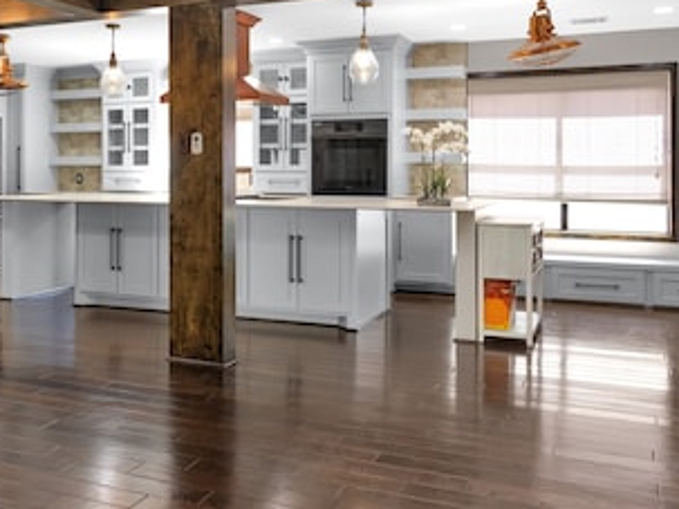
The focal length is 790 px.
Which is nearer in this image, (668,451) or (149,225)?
(668,451)

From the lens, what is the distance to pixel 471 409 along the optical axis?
395 centimetres

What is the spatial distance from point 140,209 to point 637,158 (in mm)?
4763

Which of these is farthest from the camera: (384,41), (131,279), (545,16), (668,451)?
(384,41)

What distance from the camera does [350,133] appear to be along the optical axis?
26.6 ft

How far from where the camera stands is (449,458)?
10.7ft

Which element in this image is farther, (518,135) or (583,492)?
(518,135)

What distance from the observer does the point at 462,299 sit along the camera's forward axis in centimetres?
548

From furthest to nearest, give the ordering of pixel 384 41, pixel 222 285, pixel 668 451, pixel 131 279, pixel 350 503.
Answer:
pixel 384 41
pixel 131 279
pixel 222 285
pixel 668 451
pixel 350 503

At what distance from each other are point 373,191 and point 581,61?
7.81 ft

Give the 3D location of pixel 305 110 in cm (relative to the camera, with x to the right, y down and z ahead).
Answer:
(-37, -154, 834)

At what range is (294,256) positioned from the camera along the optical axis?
591 cm

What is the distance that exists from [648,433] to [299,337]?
2.43m

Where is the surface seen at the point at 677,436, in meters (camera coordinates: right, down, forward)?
(1.44, 0.77, 3.65)

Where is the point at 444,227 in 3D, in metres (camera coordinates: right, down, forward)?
(1.01, -0.28, 7.95)

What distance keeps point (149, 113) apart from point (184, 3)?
4.96m

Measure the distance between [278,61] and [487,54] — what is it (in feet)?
7.15

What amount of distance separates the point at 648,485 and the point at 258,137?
623 cm

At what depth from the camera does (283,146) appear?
846 centimetres

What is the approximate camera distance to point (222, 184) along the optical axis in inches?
178

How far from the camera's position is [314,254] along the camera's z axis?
19.2ft

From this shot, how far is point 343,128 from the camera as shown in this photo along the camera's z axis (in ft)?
26.6

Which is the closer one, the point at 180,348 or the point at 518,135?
the point at 180,348
